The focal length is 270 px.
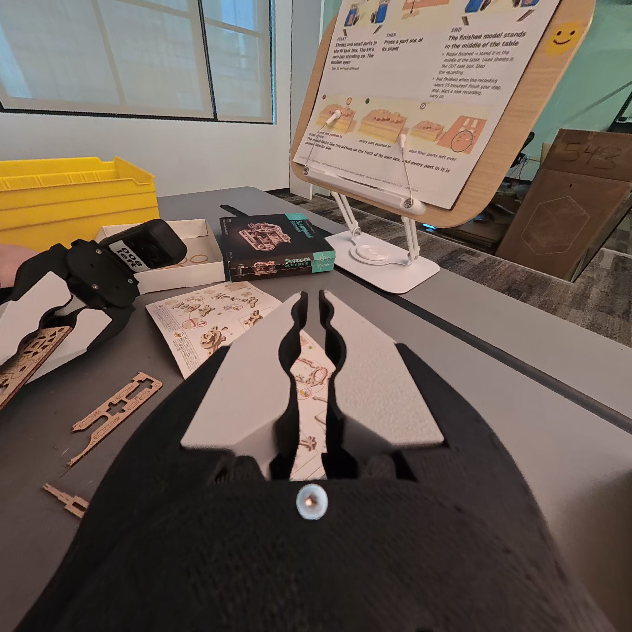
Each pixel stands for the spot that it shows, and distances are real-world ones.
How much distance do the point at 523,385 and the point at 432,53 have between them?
39.6 centimetres

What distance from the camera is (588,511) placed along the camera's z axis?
0.663 ft

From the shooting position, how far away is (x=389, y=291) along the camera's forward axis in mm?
422

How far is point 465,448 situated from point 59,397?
32.5 centimetres

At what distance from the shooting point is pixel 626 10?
327.2cm

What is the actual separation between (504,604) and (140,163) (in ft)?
10.378

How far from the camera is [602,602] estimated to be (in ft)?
0.533

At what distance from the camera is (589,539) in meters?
0.188

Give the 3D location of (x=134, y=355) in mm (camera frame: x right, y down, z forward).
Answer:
(-194, 43, 287)

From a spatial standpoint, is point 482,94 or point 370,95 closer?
point 482,94

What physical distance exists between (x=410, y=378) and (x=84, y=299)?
31.9 cm

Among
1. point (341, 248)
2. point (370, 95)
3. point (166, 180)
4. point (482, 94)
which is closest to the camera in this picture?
point (482, 94)

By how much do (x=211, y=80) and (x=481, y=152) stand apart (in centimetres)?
326.4

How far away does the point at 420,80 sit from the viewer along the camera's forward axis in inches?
12.74

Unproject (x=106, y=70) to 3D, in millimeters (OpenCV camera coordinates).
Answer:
(-1598, -1876, 2056)

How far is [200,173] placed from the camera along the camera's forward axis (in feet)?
9.076

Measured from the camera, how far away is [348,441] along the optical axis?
72mm

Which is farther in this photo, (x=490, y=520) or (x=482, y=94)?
(x=482, y=94)

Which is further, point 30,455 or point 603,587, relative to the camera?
point 30,455

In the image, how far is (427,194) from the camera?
32.6cm

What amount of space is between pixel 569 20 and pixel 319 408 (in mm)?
421

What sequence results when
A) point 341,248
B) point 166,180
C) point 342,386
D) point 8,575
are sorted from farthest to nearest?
point 166,180 > point 341,248 > point 8,575 > point 342,386

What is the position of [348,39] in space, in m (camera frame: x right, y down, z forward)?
(0.047, -0.393, 0.381)
